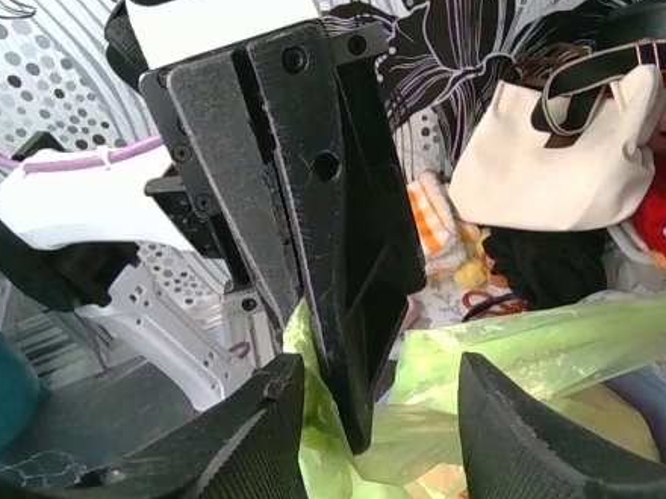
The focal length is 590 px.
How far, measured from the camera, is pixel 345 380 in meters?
0.17

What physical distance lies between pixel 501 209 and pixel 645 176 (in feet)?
0.66

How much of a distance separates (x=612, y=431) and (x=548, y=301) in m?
0.35

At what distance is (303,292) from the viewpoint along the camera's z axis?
173 millimetres

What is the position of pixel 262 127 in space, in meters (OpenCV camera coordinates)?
(-0.019, -0.033, 0.164)

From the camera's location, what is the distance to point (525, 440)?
0.273ft

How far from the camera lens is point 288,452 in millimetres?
123

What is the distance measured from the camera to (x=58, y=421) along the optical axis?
36.51 inches

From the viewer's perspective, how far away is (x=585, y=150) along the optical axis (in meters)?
0.74

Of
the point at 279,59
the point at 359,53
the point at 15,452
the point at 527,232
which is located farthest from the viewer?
the point at 15,452

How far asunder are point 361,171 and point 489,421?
10.9 centimetres

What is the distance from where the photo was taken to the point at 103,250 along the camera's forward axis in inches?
20.94

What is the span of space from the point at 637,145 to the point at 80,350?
896 mm

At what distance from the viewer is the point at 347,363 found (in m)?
0.17

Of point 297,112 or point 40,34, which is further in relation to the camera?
point 40,34

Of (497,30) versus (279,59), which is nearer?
(279,59)

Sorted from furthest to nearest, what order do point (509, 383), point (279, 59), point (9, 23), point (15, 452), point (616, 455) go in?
point (15, 452)
point (9, 23)
point (279, 59)
point (509, 383)
point (616, 455)

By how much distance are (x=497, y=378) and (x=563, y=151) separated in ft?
2.40

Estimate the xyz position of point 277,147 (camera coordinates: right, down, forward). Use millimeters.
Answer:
(-14, -27, 160)

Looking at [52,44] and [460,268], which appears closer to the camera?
[52,44]

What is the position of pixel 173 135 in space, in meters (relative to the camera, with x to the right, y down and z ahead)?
(-0.047, -0.034, 0.181)

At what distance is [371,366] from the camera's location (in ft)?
0.65

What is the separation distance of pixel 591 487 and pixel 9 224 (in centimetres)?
51.4
